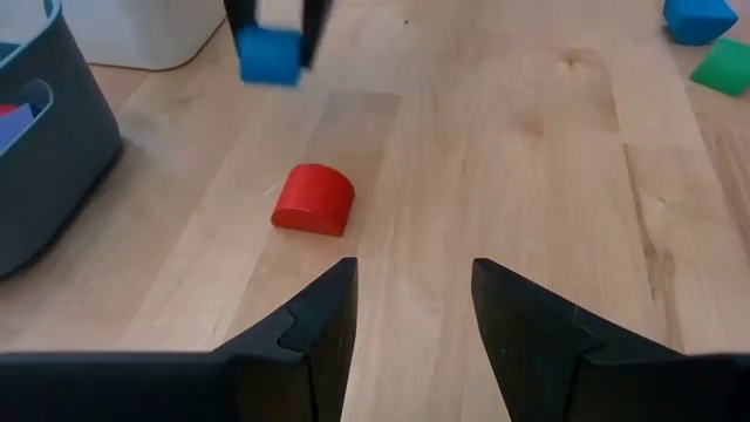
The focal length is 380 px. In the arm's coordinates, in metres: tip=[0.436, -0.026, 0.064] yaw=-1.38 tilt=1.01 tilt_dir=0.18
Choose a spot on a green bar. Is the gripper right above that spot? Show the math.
Green bar: at (722, 72)
Where the gripper would land: (401, 355)
Offset right in the picture ≈ 0.216 m
Offset up in the picture ≈ 0.172 m
Picture right, in the arm's axes = (cos(yaw), sin(yaw)) = (cos(-1.38), sin(-1.38)) = (0.190, -0.982)
Picture up, in the arm's axes = (-sin(yaw), cos(yaw)) = (0.982, 0.190)
Move = offset right × picture right + offset up × picture up = 0.216 × (0.190, -0.982) + 0.172 × (0.982, 0.190) = (0.210, -0.179) m
Goal = tip + move = (0.436, -0.026) + (0.210, -0.179) = (0.646, -0.205) m
Distance to move = √(0.210² + (-0.179)²) = 0.276 m
Lined up (within 0.02 m)? 0.276 ≥ 0.02, so no
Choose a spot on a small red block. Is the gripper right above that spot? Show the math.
Small red block: at (313, 205)
Where the gripper would land: (401, 355)
Offset right in the picture ≈ -0.041 m
Offset up in the picture ≈ 0.066 m
Picture right, in the arm's axes = (cos(yaw), sin(yaw)) = (cos(-1.38), sin(-1.38)) = (0.190, -0.982)
Picture up, in the arm's axes = (-sin(yaw), cos(yaw)) = (0.982, 0.190)
Move = offset right × picture right + offset up × picture up = -0.041 × (0.190, -0.982) + 0.066 × (0.982, 0.190) = (0.057, 0.053) m
Goal = tip + move = (0.436, -0.026) + (0.057, 0.053) = (0.493, 0.027) m
Distance to move = √(0.057² + 0.053²) = 0.078 m
Lined up (within 0.02 m)? 0.078 ≥ 0.02, so no
